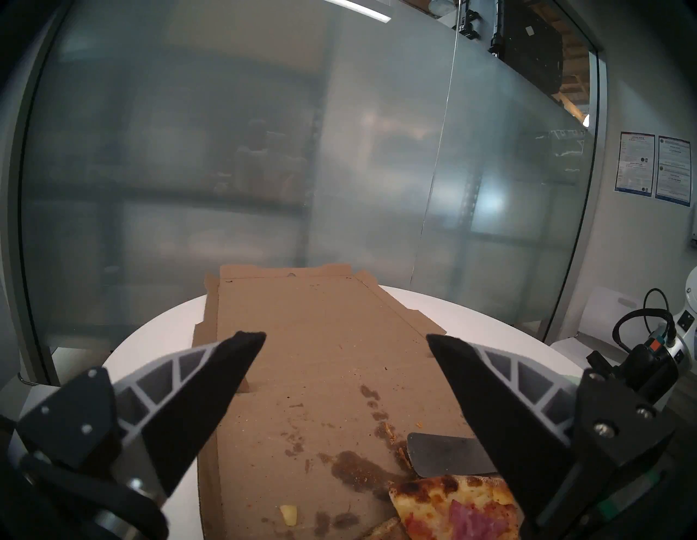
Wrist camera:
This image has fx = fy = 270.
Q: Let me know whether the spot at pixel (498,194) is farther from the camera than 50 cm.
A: yep
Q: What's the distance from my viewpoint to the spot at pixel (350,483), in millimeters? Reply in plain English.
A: The depth of the spot at pixel (350,483) is 235 mm.
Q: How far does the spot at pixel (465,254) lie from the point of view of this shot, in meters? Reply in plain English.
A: The camera sees the spot at pixel (465,254) at a depth of 1.161 m.
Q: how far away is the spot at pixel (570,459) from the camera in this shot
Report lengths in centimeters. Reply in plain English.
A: The camera sees the spot at pixel (570,459) at a depth of 4.4 cm.
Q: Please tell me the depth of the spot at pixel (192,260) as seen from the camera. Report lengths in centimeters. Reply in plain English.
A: The estimated depth of the spot at pixel (192,260) from the camera is 78.5 cm.
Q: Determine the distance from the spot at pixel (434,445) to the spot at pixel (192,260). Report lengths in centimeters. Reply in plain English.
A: The straight-line distance between the spot at pixel (434,445) and the spot at pixel (192,260) is 79.8 cm.
